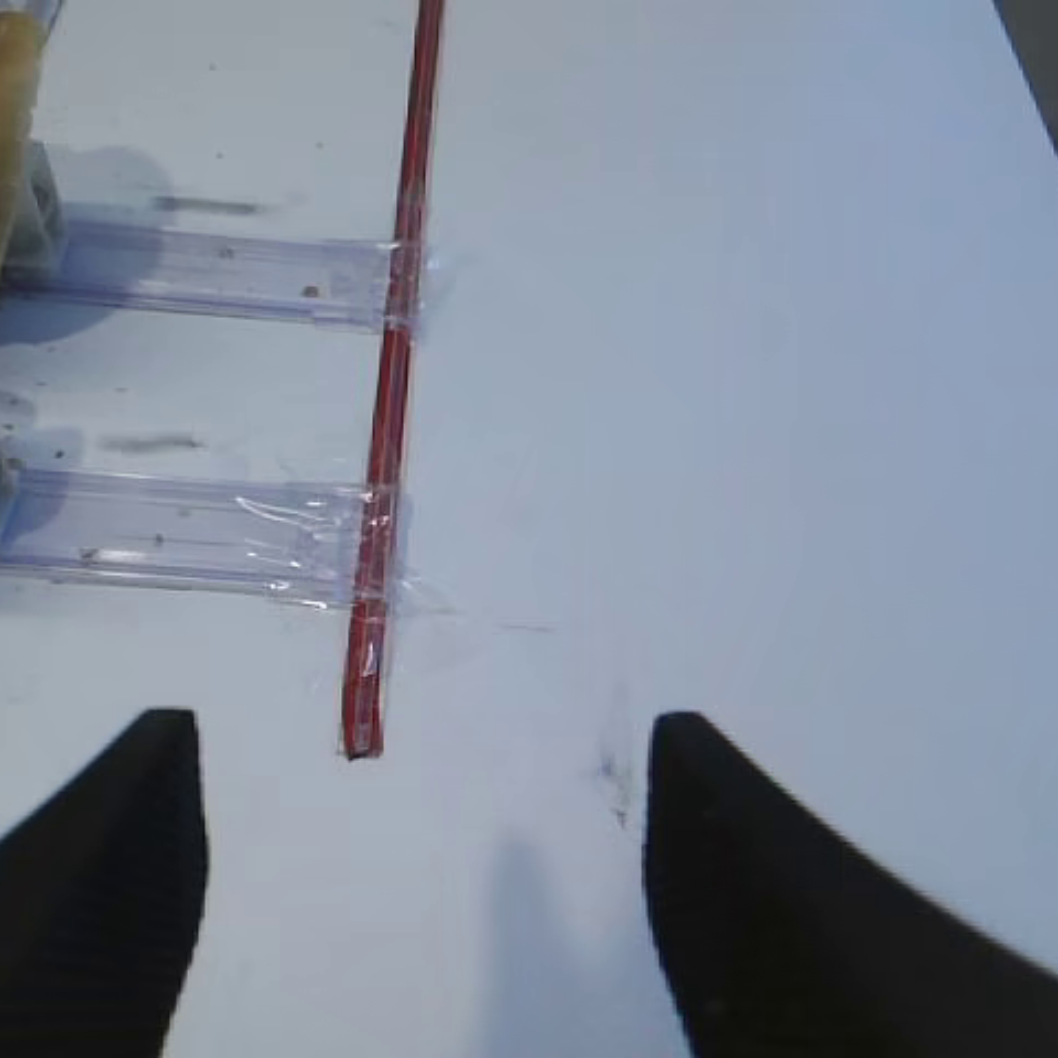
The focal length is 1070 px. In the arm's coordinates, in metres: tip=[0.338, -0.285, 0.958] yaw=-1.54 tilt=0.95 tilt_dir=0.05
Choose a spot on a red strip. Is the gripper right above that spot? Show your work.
Red strip: pixel (393, 373)
Going straight down, the gripper lands at: (435, 1007)
Error right in the picture ≈ -0.013 m
Error up in the picture ≈ 0.197 m
Picture right, in the arm's axes = (cos(yaw), sin(yaw)) = (cos(-1.54), sin(-1.54)) = (0.031, -1.000)
Picture up, in the arm's axes = (-sin(yaw), cos(yaw)) = (1.000, 0.031)
Move = error right × picture right + error up × picture up = -0.013 × (0.031, -1.000) + 0.197 × (1.000, 0.031) = (0.197, 0.019) m
Goal = tip + move = (0.338, -0.285) + (0.197, 0.019) = (0.535, -0.266) m
Distance to move = √(0.197² + 0.019²) = 0.198 m
Lined up (within 0.02 m)? 0.198 ≥ 0.02, so no
